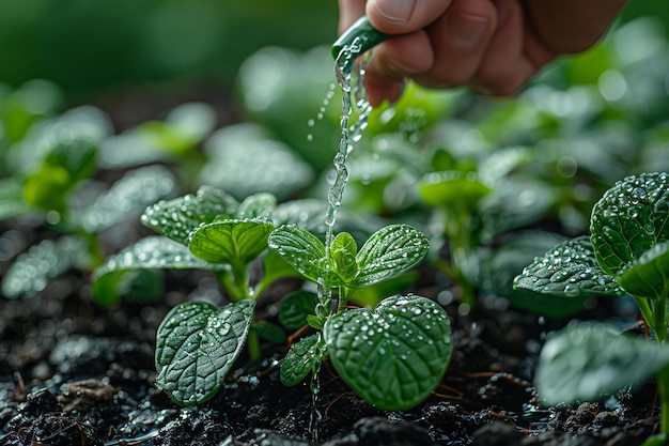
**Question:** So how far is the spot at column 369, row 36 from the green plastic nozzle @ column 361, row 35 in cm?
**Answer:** 0.3cm.

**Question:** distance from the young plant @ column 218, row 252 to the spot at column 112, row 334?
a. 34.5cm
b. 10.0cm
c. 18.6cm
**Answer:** b. 10.0cm

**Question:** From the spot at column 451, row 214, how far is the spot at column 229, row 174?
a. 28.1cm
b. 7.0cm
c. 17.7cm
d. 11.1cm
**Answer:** d. 11.1cm

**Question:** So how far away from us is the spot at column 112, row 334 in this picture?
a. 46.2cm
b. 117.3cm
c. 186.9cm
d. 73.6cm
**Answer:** a. 46.2cm

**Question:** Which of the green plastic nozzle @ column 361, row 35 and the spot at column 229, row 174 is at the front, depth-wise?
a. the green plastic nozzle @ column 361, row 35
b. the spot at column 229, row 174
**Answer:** a. the green plastic nozzle @ column 361, row 35

